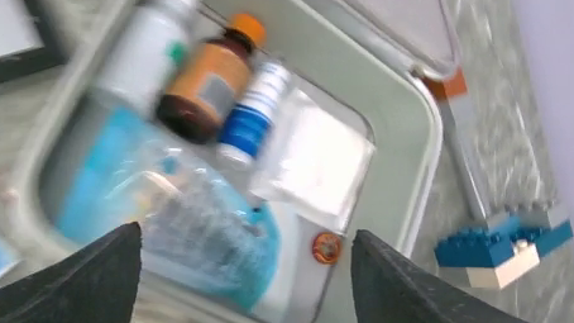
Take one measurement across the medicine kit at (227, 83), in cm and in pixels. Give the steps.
Actual size ~ 25.6 cm
Edge pixels: (96, 25), (433, 175)
Size in the image = sqrt((433 - 96)**2 + (175 - 25)**2) = 369 px
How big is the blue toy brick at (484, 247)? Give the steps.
Actual size ~ 6.7 cm
Edge pixels: (436, 246), (512, 249)
Size in the image = sqrt((512 - 436)**2 + (249 - 246)**2) = 76 px
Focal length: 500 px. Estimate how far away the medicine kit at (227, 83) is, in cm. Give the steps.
Depth = focal length * actual size / size in the image = 500 * 25.6 / 369 = 34.7 cm
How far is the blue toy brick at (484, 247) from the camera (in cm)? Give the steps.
Depth = focal length * actual size / size in the image = 500 * 6.7 / 76 = 44.1 cm
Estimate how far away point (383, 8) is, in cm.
36.6
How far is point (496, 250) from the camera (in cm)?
43.6
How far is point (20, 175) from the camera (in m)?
0.244
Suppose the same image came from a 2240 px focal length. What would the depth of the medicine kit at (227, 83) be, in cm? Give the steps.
Depth = focal length * actual size / size in the image = 2240 * 25.6 / 369 = 155.4 cm
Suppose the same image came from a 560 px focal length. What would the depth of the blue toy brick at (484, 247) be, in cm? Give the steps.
Depth = focal length * actual size / size in the image = 560 * 6.7 / 76 = 49.4 cm
